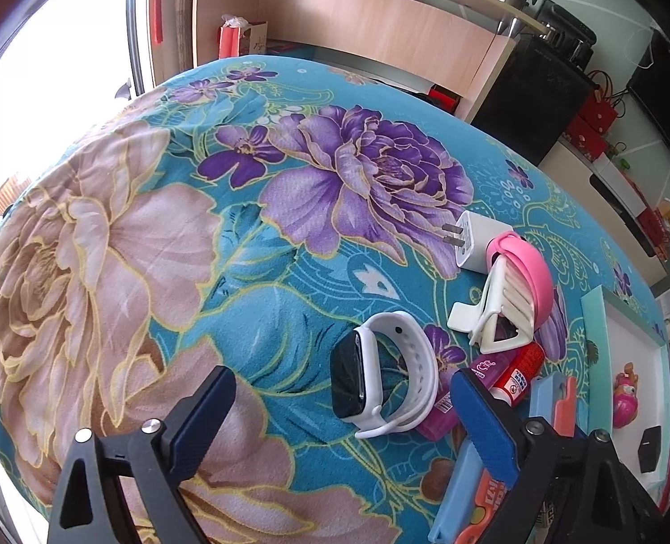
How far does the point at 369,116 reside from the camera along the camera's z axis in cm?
26.5

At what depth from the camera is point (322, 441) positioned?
0.11 meters

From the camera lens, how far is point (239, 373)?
11.9cm

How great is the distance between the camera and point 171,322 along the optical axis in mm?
123

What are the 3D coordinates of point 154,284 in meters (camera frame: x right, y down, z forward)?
(-0.102, 0.006, 0.131)

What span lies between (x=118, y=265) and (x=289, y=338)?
4.62 inches

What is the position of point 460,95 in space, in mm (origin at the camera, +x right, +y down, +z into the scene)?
(601, -877, 1045)

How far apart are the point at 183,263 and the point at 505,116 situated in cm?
127.8

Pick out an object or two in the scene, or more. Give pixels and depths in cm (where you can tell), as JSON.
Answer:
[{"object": "floral cloth", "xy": [134, 242], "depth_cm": 14.1}, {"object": "white watch", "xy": [383, 377]}]

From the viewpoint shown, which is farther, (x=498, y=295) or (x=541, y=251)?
(x=541, y=251)

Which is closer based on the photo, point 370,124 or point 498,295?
point 498,295

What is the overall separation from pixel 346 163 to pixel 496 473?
21.9 centimetres

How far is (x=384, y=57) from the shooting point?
1025mm

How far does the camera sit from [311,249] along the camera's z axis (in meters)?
0.16

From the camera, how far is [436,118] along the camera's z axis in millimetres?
299

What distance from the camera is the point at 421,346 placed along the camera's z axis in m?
0.13

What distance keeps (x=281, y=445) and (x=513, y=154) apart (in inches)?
16.13

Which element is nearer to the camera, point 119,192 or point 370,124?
point 119,192
